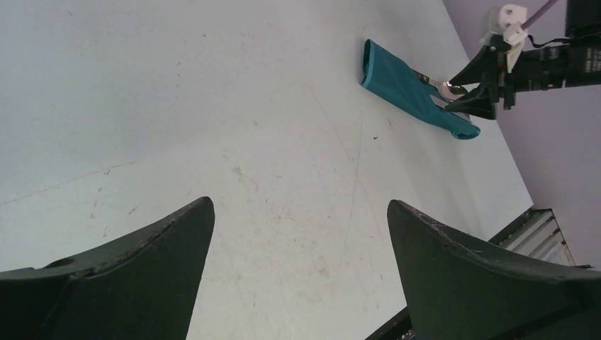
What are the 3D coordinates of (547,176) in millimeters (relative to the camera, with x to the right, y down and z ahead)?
(544, 11, 668)

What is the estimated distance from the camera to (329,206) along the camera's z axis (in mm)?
428

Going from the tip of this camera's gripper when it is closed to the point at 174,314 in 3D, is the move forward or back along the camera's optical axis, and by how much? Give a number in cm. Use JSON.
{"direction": "back", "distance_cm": 4.3}

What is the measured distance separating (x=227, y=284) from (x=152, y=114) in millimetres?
213

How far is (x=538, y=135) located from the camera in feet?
2.15

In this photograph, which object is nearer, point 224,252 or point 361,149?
point 224,252

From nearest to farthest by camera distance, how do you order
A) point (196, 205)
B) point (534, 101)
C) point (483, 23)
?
point (196, 205) < point (483, 23) < point (534, 101)

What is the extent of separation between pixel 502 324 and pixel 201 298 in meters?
0.32

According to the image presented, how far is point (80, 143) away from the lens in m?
0.31

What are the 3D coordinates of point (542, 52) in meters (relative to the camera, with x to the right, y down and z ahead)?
(0.319, -0.158, 0.400)

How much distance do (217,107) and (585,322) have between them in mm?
386

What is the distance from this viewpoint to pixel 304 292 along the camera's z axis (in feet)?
1.25

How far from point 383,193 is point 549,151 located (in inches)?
17.65

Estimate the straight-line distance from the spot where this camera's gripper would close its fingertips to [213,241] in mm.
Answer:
230

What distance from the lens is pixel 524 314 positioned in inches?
2.30

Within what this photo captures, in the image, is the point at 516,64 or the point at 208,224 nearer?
the point at 208,224

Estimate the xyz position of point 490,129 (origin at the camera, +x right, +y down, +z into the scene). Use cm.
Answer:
(41.0, -9.1, 65.6)

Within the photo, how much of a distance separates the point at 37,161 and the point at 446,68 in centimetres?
69.0

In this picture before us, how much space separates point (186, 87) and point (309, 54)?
20.0cm

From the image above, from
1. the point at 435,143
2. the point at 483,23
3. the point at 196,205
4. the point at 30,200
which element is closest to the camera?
the point at 196,205

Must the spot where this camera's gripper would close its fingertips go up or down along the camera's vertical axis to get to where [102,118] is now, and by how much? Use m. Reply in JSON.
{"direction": "up", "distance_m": 0.074}

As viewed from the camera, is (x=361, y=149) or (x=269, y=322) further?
(x=361, y=149)

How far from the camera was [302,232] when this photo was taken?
0.40 m

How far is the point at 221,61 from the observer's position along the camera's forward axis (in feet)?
1.33

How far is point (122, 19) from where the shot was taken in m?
0.36

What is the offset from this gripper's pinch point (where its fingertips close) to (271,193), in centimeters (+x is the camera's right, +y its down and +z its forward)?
(-3.7, 1.1, 24.4)

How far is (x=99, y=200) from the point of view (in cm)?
30.7
